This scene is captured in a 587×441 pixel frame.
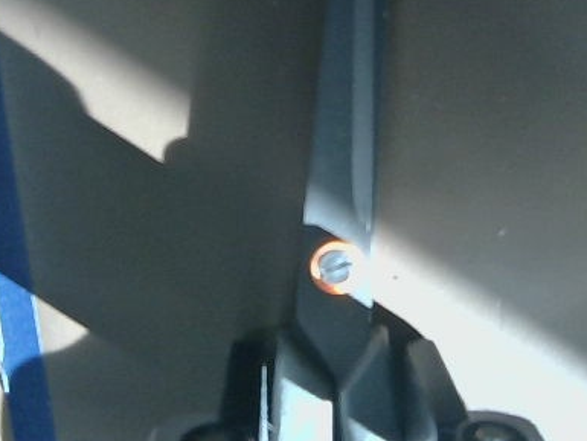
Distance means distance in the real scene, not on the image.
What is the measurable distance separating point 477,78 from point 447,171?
0.02m

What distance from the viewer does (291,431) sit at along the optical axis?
14.0 cm

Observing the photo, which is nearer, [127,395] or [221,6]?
[221,6]

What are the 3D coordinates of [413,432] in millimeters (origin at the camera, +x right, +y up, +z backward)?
(23, -41, -140)

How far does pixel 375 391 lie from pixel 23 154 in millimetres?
84

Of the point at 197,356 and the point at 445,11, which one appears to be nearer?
the point at 445,11

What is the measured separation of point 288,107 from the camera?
136 millimetres

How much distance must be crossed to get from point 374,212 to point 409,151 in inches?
0.54

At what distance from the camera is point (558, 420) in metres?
0.15

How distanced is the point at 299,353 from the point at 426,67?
0.198ft

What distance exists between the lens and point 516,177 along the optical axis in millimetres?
138

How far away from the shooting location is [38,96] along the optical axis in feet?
0.45

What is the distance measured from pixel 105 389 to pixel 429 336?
70 millimetres

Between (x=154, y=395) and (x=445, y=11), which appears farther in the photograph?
(x=154, y=395)

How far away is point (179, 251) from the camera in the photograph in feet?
0.48

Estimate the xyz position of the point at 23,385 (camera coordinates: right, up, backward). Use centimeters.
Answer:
(-5.9, -3.6, -15.6)

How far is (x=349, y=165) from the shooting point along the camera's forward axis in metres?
0.14

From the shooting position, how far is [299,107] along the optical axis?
136 mm

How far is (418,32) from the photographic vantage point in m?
0.13

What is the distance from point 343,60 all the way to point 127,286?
6.4cm

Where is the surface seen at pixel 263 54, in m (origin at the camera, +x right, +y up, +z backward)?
(-0.006, 0.031, -0.134)
